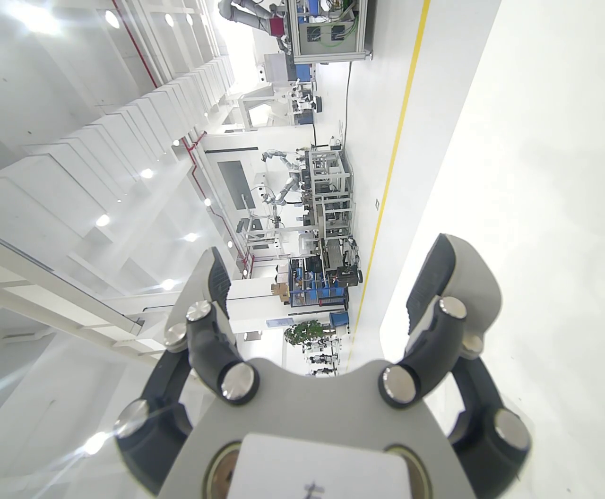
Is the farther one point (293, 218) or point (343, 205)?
point (293, 218)

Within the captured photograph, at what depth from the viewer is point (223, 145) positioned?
252.15 inches

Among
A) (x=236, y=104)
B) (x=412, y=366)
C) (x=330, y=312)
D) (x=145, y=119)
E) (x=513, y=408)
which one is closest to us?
(x=412, y=366)

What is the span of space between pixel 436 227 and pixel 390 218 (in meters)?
2.157

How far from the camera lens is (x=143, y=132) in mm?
4093

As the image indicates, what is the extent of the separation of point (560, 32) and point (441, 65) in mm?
1621

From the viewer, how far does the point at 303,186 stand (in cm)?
421.1

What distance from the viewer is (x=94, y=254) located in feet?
13.802

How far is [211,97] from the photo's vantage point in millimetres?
5657

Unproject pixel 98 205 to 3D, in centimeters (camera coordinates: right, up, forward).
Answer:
(-403.2, 50.0, 381.0)

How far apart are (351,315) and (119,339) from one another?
5697mm

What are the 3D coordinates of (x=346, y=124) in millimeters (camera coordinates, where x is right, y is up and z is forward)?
(511, 2190, 4195)

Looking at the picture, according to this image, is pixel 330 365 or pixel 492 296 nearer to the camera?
pixel 492 296

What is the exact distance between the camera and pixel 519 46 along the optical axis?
21.4 cm

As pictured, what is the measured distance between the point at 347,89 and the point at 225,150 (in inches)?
171.67

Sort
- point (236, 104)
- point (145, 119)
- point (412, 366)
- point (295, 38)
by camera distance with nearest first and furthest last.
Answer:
point (412, 366) < point (295, 38) < point (145, 119) < point (236, 104)

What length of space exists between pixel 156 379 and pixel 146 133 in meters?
5.667

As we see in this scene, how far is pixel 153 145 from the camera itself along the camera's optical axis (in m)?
4.322

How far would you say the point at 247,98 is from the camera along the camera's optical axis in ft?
20.493

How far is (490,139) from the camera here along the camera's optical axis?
0.259 m

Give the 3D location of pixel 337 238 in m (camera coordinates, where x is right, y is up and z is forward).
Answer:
(0.386, -0.124, 4.814)

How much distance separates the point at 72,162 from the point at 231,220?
14.060 ft

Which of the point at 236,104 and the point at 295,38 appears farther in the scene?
the point at 236,104
